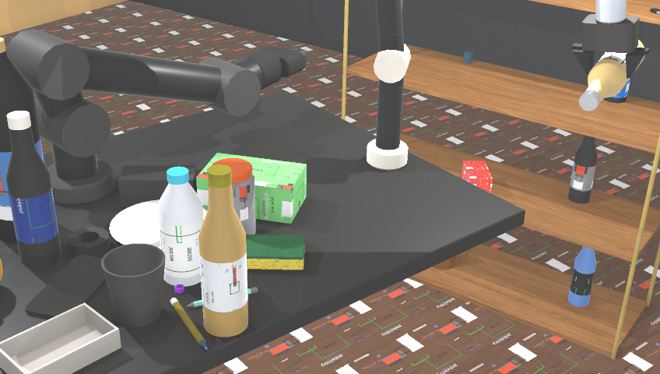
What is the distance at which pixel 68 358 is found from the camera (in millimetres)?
1042

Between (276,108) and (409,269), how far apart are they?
0.641 m

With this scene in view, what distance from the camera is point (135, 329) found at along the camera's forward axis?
44.71 inches

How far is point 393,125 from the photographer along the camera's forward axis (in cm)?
154.5

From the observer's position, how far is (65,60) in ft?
4.333

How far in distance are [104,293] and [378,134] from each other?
0.595m

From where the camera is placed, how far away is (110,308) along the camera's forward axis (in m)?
1.175

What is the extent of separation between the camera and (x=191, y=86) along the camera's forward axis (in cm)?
152.4

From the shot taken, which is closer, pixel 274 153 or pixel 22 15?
pixel 274 153

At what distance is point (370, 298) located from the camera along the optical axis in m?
2.528

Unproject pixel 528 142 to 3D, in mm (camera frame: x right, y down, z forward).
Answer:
(826, -186, 3545)

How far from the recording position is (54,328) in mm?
1109

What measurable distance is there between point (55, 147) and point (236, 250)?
0.502m

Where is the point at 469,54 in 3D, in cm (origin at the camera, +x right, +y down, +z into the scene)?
(41.1, -38.8, 251.3)

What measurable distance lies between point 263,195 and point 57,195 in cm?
34.9

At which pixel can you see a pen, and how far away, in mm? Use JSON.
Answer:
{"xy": [188, 322], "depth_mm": 1135}

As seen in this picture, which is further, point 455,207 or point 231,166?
point 455,207

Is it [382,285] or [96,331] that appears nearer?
[96,331]

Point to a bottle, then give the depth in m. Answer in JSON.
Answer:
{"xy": [222, 259], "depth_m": 1.069}
